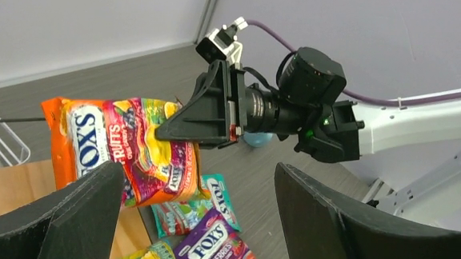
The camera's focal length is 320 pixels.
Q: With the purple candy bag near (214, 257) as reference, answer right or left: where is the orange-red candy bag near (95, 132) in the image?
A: left
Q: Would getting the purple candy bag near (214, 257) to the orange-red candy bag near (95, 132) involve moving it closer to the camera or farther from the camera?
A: closer
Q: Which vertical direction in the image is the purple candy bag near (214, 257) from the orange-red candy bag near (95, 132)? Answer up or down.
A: down
